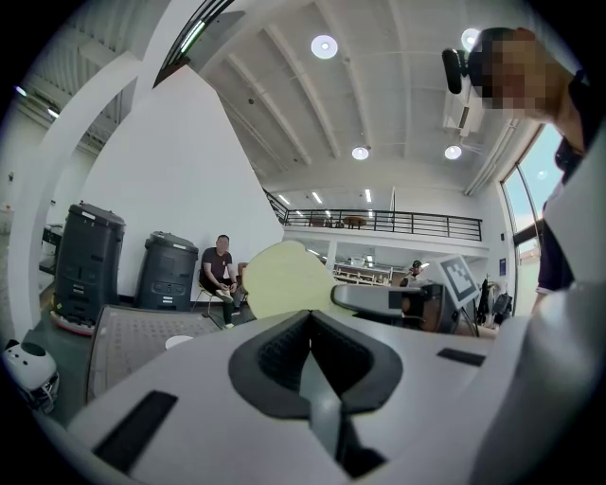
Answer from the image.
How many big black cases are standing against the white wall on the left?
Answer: There are two big black cases.
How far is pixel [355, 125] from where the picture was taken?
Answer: 4.49 metres
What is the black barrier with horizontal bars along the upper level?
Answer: It is a railing.
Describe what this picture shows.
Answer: A fisheye view from a gripper shows its dark jaws over a pale surface in a large white hall, with people, big black cases and a railed upper level in the background.
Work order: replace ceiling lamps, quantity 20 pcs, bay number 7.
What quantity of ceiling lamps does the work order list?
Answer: The work order lists 20 pcs.
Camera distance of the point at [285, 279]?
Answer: 0.17 metres
